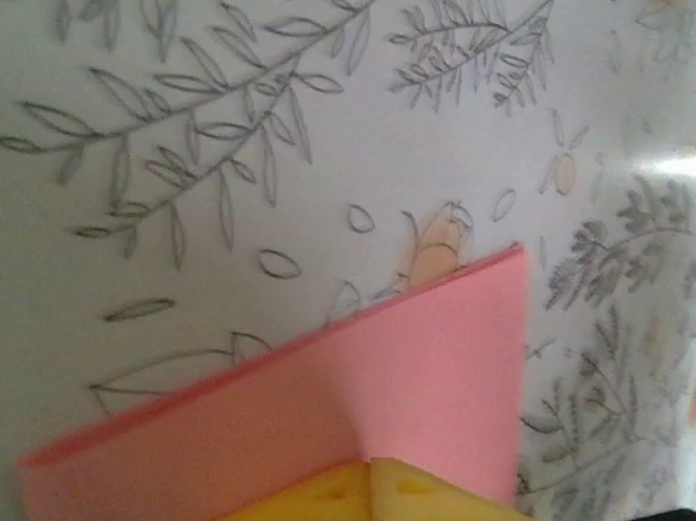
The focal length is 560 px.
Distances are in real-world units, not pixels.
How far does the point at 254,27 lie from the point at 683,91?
6.21 inches

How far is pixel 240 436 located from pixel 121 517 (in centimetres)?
1.7

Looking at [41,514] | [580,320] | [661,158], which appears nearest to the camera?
[41,514]

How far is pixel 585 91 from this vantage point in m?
0.13

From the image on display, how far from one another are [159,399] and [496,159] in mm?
74

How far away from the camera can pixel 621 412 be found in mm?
184

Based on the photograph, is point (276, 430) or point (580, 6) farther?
point (580, 6)

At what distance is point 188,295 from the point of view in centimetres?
6.6

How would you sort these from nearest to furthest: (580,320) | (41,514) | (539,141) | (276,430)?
(41,514) → (276,430) → (539,141) → (580,320)

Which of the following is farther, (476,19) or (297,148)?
(476,19)

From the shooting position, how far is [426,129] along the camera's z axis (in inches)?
3.54

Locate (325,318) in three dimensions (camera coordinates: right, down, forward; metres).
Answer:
(-0.003, 0.009, 0.081)

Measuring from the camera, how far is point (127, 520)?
0.212 ft

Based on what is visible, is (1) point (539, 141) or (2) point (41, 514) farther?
(1) point (539, 141)

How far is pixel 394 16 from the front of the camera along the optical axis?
0.08 m

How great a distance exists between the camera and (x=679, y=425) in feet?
0.81

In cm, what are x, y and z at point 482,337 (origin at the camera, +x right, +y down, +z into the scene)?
(2.8, 1.6, 11.3)

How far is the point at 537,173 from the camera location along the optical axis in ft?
0.38

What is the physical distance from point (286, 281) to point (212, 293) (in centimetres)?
1.1

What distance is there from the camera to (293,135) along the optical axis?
72mm

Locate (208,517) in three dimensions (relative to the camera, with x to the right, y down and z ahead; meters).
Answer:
(-0.019, 0.034, 0.073)

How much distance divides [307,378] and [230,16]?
0.05m

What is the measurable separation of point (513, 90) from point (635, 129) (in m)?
0.06
